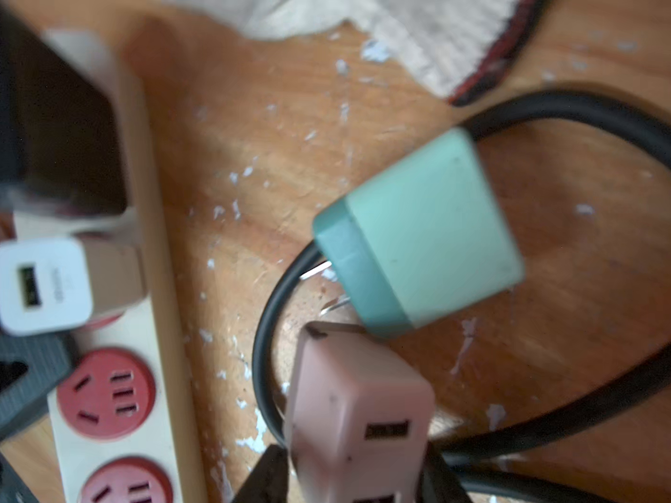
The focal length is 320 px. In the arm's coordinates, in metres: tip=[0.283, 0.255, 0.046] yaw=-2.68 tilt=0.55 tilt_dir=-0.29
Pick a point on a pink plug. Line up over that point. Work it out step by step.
Pink plug: pixel (357, 420)
Spot straight below the gripper: (351, 461)
Gap right in the picture ≈ 0.008 m
Gap up in the picture ≈ 0.021 m
Picture right, in the arm's axes = (cos(yaw), sin(yaw)) = (cos(-2.68), sin(-2.68)) = (-0.895, -0.445)
Picture up, in the arm's axes = (-sin(yaw), cos(yaw)) = (0.445, -0.895)
Move = gap right · picture right + gap up · picture up = 0.008 · (-0.895, -0.445) + 0.021 · (0.445, -0.895) = (0.002, -0.022) m
New position = tip + move = (0.283, 0.255) + (0.002, -0.022) = (0.285, 0.233) m
Length of the move = √(0.002² + (-0.022)²) = 0.022 m
Already lined up (within 0.02 m)? 0.022 ≥ 0.02, so no
